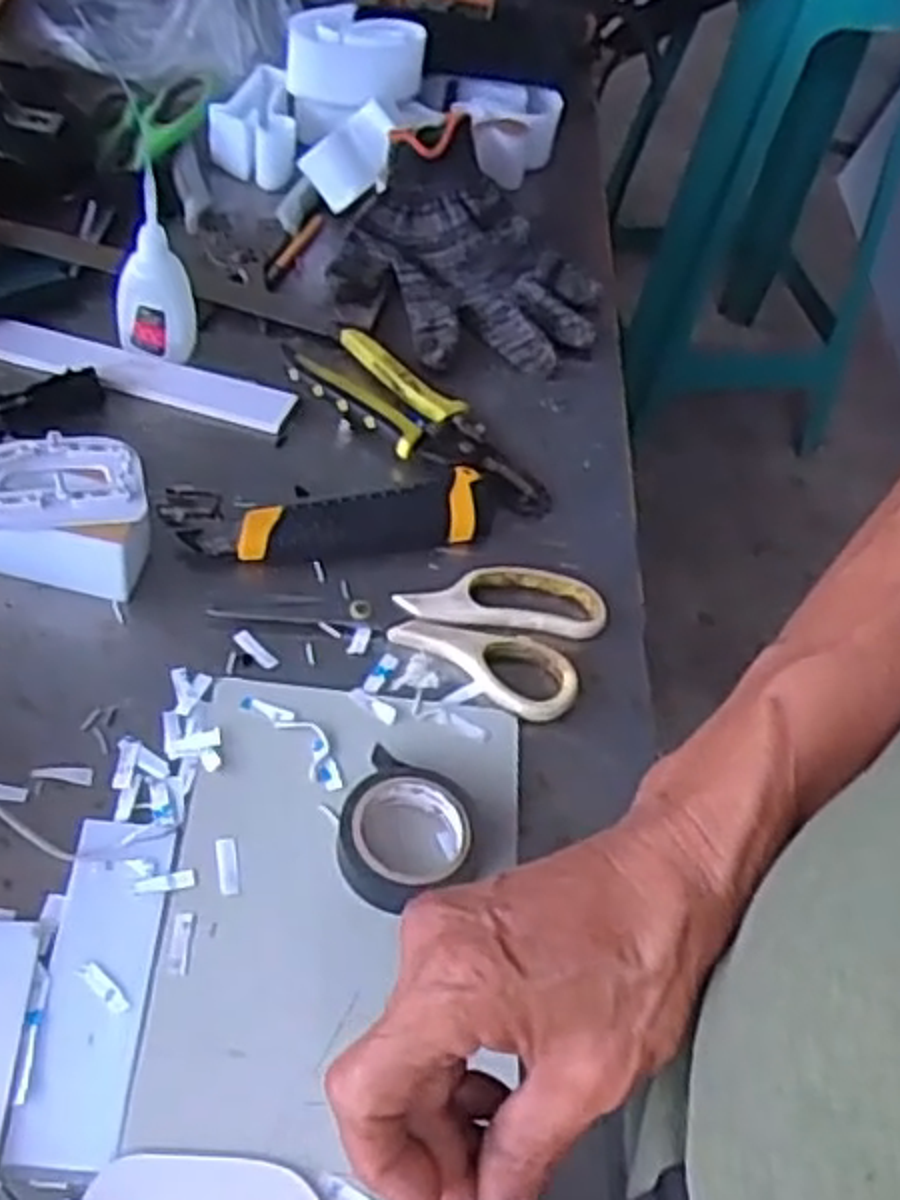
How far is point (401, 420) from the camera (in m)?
0.634
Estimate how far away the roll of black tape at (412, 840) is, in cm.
46.5
